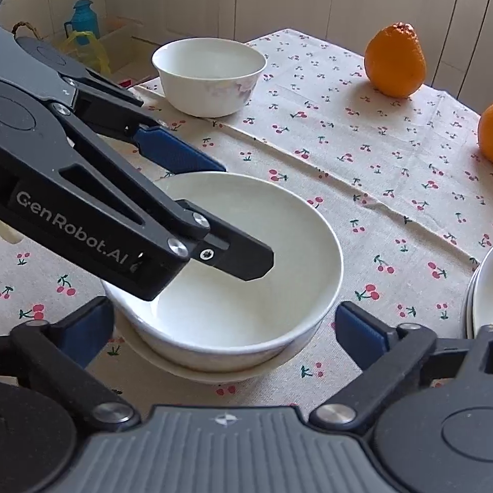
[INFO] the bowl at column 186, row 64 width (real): 9.0 centimeters
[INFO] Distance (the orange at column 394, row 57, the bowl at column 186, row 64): 24.4 centimeters
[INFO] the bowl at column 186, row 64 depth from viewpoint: 38.3 centimeters
